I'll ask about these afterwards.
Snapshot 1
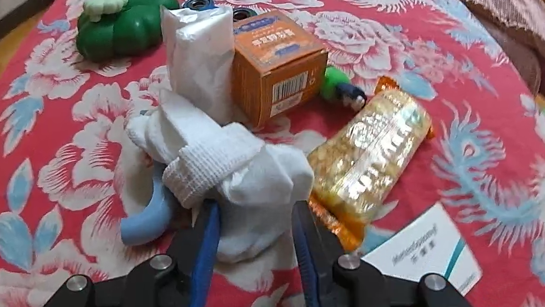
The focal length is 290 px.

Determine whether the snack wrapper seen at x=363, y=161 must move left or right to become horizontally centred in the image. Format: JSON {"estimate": "left"}
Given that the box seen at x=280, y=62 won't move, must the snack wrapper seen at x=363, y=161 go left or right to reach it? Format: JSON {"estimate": "left"}
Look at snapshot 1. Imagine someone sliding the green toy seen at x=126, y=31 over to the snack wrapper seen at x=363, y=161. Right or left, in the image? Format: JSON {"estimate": "right"}
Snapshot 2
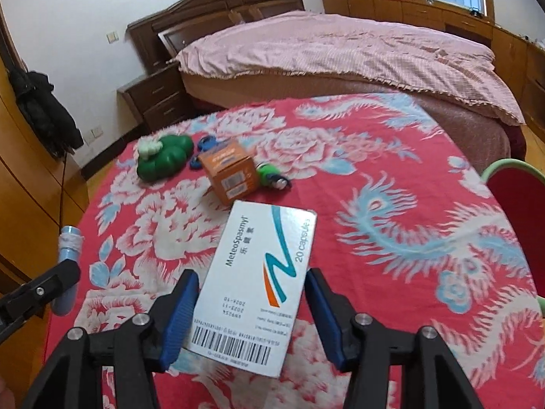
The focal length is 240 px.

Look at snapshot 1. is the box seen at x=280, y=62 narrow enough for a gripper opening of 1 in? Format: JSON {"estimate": false}
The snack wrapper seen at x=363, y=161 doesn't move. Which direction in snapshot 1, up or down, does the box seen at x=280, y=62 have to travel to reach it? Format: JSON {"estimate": "down"}
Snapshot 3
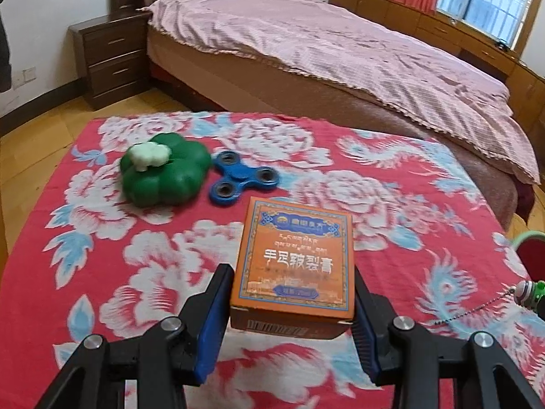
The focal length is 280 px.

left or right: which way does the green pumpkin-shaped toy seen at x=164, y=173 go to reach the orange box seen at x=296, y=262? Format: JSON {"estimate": "right"}
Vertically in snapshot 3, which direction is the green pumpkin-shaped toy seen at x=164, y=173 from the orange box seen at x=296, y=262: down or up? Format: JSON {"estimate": "up"}
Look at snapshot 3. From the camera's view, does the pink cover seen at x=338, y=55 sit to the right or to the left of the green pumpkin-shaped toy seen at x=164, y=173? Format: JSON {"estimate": "right"}
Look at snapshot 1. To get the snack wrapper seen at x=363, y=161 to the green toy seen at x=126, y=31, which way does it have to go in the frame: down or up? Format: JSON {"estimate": "up"}
